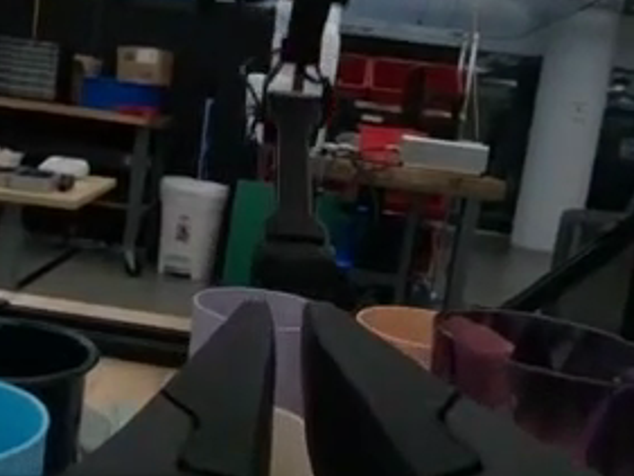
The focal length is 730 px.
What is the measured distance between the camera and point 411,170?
104.47 inches

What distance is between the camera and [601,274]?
0.817m

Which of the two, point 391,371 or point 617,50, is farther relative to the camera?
point 617,50

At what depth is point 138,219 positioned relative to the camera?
17.301 ft

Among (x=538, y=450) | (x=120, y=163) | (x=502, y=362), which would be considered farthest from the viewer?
(x=120, y=163)

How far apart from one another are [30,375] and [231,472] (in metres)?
0.397

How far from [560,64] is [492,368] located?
5.788 metres

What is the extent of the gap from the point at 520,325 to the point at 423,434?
283 mm

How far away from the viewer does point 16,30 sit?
5.179 m

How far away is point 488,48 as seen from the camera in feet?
18.504

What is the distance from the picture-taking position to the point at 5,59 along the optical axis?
16.475ft

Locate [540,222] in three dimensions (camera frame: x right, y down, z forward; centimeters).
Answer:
(166.7, -12.3, 575.6)

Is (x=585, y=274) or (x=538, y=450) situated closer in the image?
(x=538, y=450)

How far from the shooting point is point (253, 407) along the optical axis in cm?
7.3

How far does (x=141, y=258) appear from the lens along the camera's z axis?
5.386 metres

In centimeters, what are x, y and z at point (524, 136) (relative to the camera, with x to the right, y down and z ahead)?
(154.9, -77.3, 572.4)

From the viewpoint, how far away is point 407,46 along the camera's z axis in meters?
5.331

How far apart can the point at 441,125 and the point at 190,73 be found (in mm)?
2070

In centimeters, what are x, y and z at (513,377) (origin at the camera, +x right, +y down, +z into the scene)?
(6.9, 5.0, 27.3)

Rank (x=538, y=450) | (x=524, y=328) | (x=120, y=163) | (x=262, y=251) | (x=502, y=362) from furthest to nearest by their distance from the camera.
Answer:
(x=120, y=163) > (x=262, y=251) > (x=524, y=328) > (x=502, y=362) > (x=538, y=450)

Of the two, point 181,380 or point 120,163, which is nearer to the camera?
point 181,380

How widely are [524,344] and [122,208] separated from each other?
5236 mm
